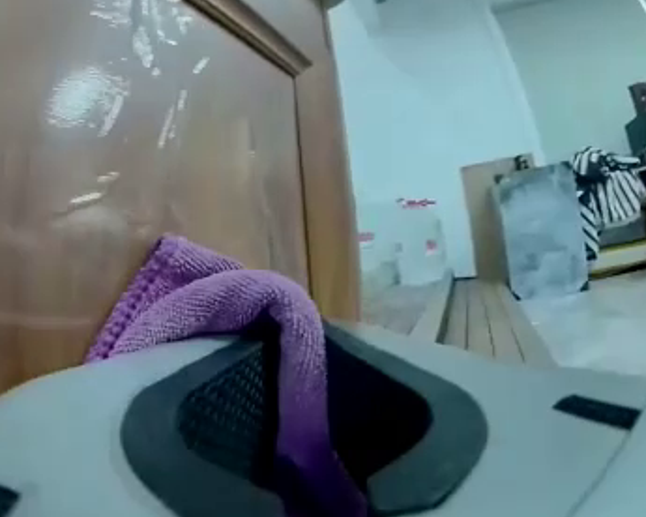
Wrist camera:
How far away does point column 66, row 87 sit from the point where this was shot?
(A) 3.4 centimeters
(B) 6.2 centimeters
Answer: B
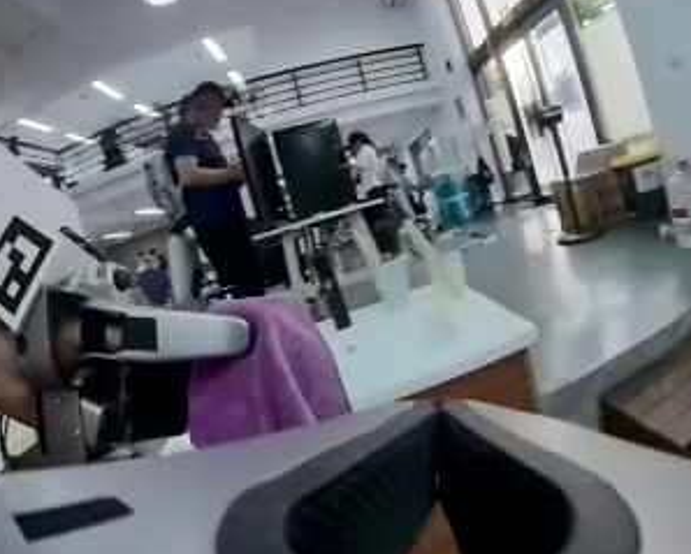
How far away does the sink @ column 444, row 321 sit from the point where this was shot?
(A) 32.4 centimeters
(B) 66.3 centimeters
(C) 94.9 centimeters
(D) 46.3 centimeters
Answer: B
